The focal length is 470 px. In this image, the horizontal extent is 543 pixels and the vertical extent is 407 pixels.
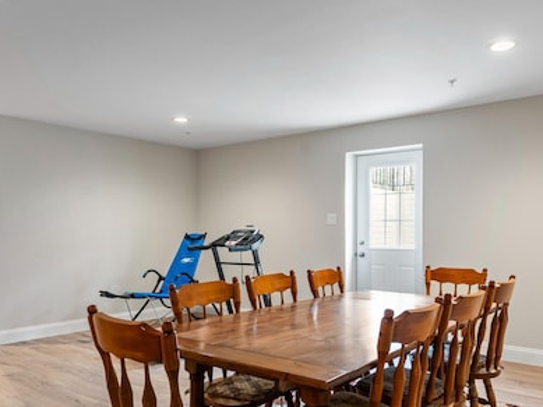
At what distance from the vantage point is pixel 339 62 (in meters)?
3.34

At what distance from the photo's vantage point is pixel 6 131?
16.4 feet

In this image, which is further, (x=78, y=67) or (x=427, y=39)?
(x=78, y=67)

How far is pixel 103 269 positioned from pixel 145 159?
60.4 inches

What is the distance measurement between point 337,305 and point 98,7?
2.08m

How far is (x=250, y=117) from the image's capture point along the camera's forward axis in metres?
5.00

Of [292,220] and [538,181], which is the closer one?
[538,181]

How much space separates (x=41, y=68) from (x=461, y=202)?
3701mm

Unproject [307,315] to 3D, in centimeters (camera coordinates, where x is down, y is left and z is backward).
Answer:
(58, -19, -239)

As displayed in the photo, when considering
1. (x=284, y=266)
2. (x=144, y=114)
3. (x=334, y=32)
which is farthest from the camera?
(x=284, y=266)

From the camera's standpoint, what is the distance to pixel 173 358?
4.12ft

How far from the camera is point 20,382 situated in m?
3.64

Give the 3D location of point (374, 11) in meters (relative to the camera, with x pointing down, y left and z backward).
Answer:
(-1.03, -0.56, -2.59)

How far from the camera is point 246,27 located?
9.26ft

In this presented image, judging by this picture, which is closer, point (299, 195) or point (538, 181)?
point (538, 181)

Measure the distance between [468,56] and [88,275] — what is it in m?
4.63

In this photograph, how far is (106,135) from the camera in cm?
591

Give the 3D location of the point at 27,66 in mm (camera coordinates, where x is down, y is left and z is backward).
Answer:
(-974, 1740, -3522)

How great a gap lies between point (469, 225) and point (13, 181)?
15.1ft

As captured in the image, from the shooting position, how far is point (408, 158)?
16.4 ft

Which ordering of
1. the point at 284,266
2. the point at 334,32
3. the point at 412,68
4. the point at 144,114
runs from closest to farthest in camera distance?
the point at 334,32 → the point at 412,68 → the point at 144,114 → the point at 284,266

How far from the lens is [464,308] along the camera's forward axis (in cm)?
187

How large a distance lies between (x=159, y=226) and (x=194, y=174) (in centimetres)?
98
